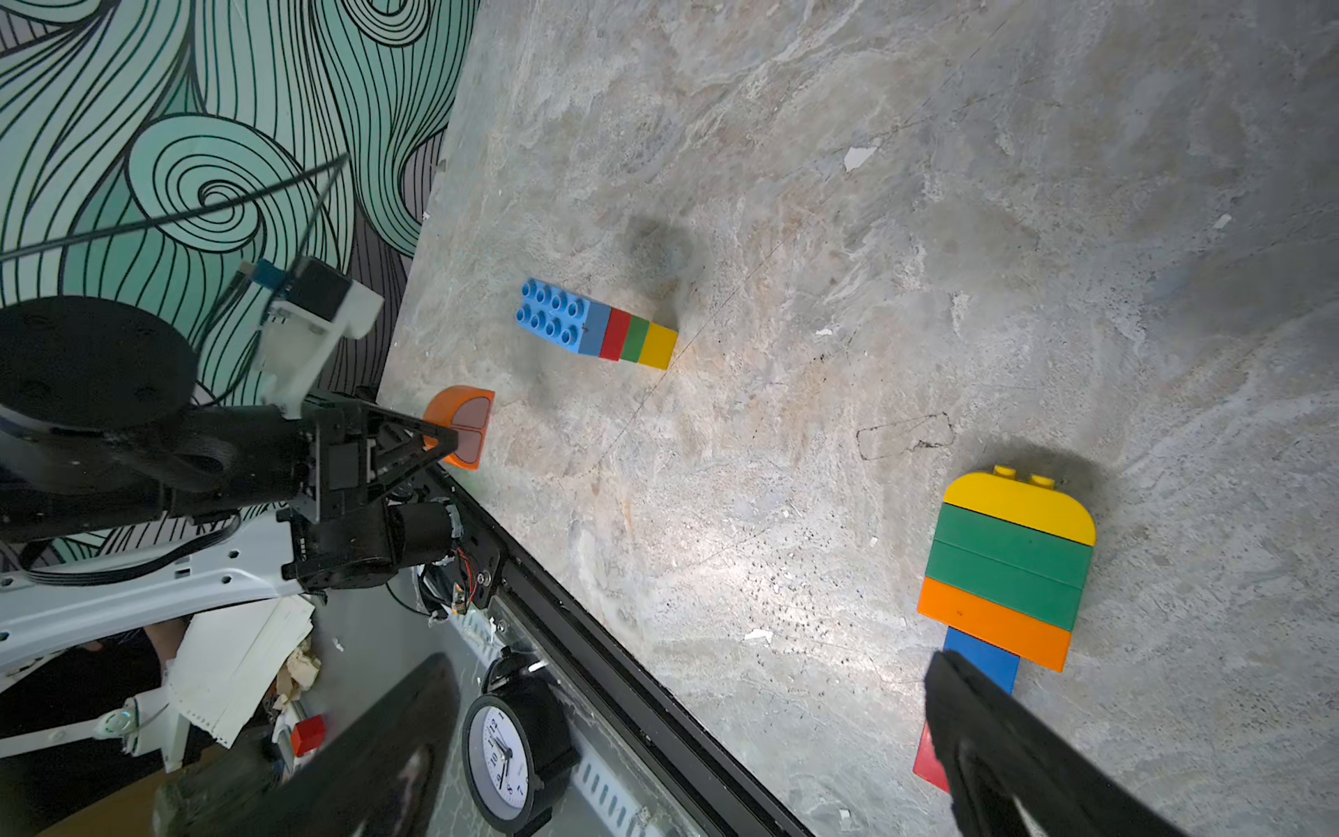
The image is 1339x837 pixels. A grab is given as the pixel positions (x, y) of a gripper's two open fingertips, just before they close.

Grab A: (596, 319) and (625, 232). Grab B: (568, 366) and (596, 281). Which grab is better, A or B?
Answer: B

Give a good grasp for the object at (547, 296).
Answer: [[570, 363], [593, 283]]

